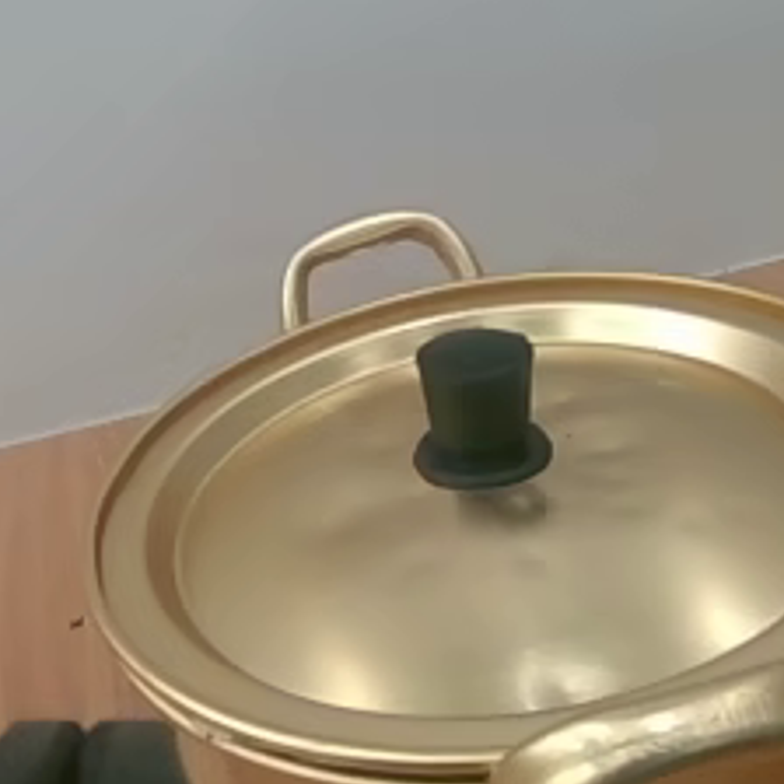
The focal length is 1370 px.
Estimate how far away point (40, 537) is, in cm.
43.6
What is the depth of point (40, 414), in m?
0.493
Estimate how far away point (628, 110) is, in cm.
45.5
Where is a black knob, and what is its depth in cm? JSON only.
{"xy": [481, 407], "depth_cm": 26.2}
